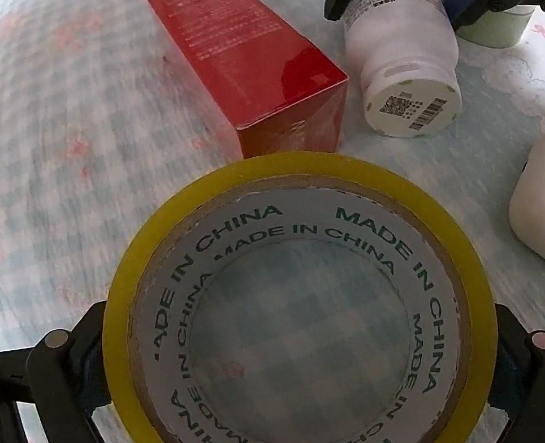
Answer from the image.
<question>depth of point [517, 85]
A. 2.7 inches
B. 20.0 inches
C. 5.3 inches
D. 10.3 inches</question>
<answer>C</answer>
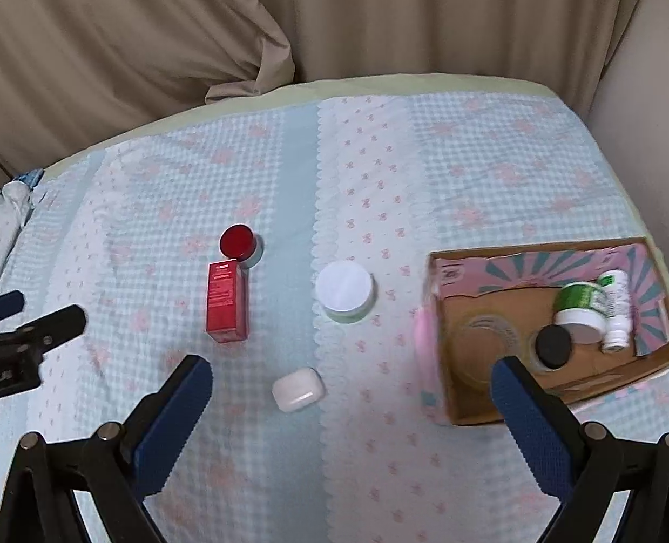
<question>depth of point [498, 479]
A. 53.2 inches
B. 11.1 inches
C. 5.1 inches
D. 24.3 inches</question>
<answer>B</answer>
